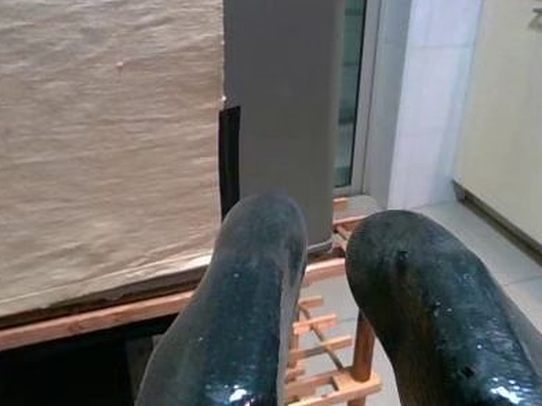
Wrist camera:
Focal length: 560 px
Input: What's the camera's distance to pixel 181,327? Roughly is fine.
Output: ~7 centimetres
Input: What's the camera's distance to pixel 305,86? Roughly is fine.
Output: ~43 centimetres
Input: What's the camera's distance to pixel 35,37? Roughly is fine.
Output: ~35 centimetres
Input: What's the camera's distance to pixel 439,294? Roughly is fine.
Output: ~7 centimetres
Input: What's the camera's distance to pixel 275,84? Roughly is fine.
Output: ~42 centimetres
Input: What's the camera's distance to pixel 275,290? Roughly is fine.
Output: ~7 centimetres
